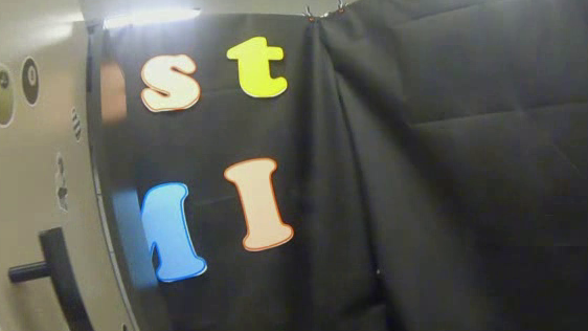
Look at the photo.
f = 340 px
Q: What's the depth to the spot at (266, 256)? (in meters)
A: 0.974
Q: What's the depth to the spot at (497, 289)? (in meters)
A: 0.648
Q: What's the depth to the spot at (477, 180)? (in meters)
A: 0.730
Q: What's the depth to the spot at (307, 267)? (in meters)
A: 1.022
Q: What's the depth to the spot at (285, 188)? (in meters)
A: 1.053
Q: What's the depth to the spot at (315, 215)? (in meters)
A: 1.043
